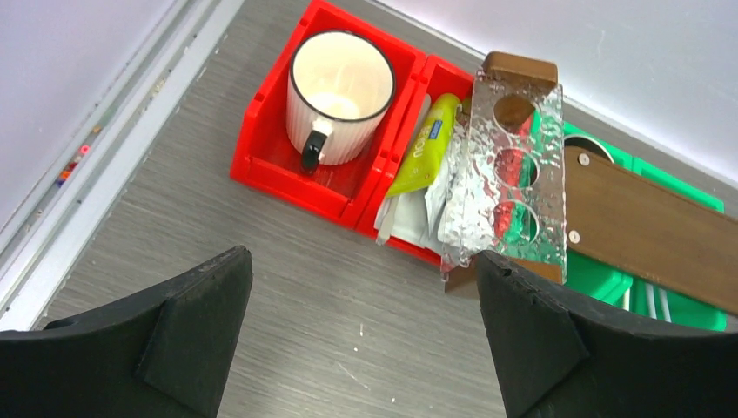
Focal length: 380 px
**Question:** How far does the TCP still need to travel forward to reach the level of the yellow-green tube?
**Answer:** 14.6 cm

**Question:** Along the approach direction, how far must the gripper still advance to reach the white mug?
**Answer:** 23.1 cm

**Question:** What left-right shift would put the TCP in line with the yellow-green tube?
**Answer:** 4.6 cm right

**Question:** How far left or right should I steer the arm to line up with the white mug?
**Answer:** 2.1 cm left

